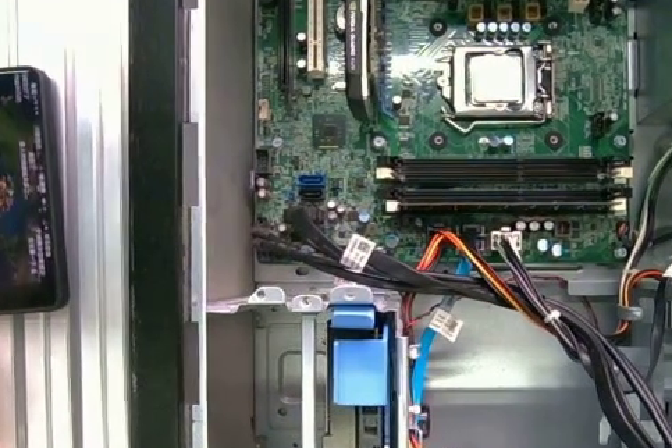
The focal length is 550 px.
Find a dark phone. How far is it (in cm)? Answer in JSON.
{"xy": [4, 192], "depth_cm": 36.8}
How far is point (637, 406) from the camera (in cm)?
29.7
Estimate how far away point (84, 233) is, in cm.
38.0
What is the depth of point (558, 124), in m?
0.358
